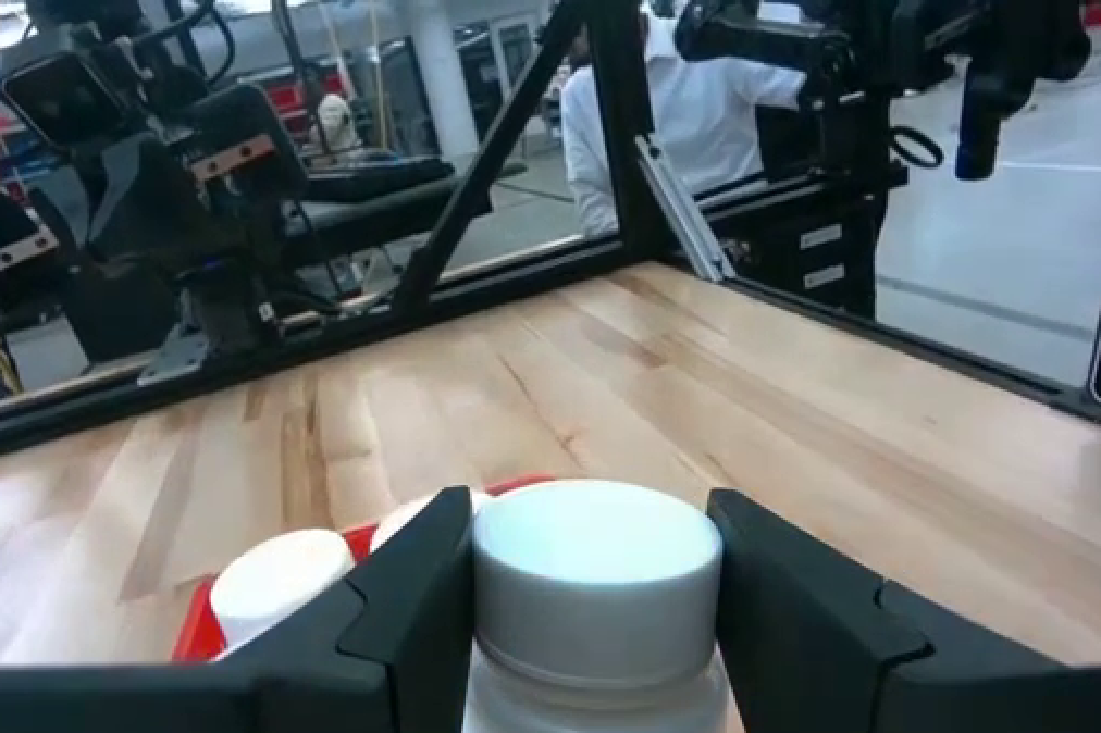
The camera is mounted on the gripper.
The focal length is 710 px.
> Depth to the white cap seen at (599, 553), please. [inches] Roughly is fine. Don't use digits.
three inches
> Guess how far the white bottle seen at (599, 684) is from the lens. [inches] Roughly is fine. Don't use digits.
three inches
